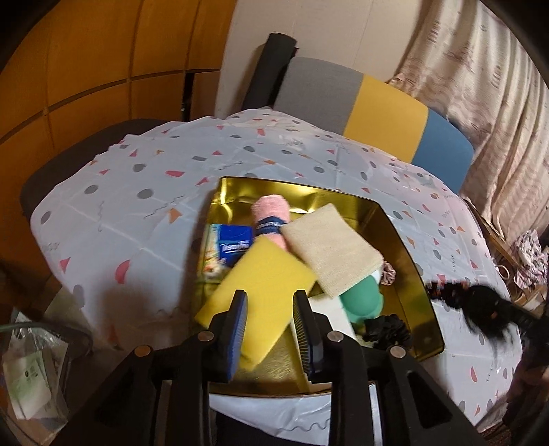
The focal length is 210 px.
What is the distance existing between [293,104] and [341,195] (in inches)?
32.50

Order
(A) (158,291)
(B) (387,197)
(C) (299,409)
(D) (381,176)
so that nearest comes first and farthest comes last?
(C) (299,409) → (A) (158,291) → (B) (387,197) → (D) (381,176)

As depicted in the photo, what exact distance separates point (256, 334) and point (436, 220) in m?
0.655

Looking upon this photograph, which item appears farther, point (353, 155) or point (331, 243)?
point (353, 155)

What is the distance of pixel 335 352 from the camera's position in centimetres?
6.9

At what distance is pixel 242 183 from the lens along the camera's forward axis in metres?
0.311

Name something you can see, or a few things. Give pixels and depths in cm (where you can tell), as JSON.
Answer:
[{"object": "wooden wall", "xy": [86, 69]}, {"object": "black scrunchie", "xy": [388, 329], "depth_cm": 19.2}, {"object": "gold tray", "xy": [384, 241], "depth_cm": 31.2}, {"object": "pink rolled towel", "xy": [271, 209], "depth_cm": 26.8}, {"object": "beige cloth", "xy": [333, 247], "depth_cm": 22.7}, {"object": "blue tissue pack", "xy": [233, 242], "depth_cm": 24.0}]

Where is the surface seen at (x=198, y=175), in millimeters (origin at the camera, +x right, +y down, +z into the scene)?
(-133, -119, 368)

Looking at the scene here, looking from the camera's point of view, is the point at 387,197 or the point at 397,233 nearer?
the point at 397,233

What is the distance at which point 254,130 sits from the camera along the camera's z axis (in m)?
0.561

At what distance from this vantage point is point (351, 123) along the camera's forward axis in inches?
33.67

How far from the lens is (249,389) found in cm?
16.0

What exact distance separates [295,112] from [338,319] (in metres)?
1.012

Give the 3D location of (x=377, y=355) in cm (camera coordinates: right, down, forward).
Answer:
(4.3, 4.6, 6.6)

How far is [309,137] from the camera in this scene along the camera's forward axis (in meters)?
0.616

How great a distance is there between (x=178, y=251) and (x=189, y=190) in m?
0.135

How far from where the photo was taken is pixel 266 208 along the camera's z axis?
0.270 meters

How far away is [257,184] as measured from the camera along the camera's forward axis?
31.4 centimetres
